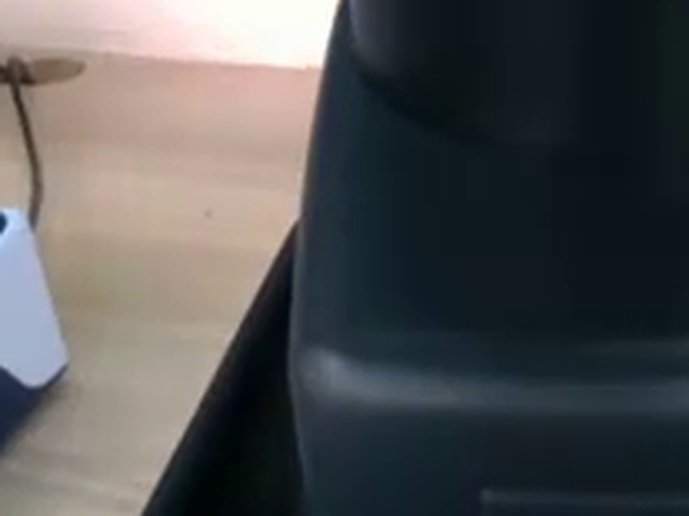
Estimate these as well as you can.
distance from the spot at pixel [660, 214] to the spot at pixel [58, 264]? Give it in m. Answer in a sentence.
Between the spot at pixel [660, 214] and the spot at pixel [58, 264], the distance is 0.470 m.

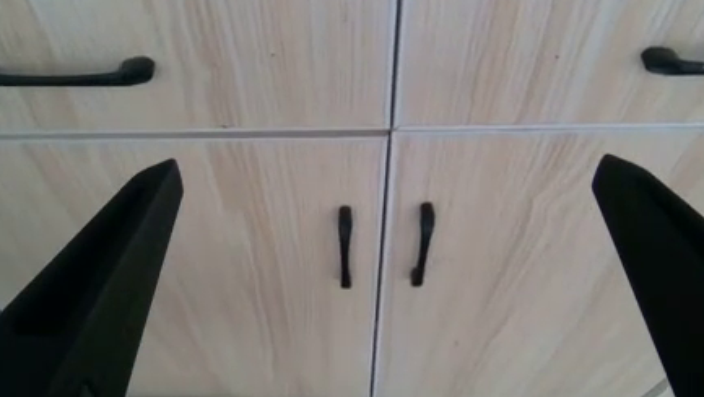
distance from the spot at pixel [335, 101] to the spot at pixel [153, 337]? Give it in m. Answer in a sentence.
Between the spot at pixel [335, 101] and the spot at pixel [153, 337], the distance is 0.500 m.

